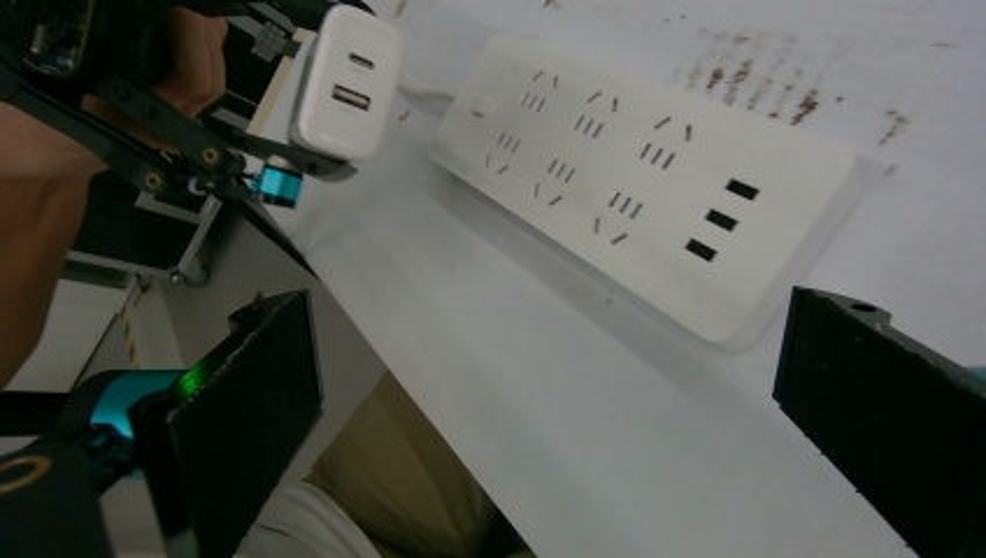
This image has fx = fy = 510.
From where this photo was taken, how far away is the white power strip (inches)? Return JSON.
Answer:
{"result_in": 7.9}
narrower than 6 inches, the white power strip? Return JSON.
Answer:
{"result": true}
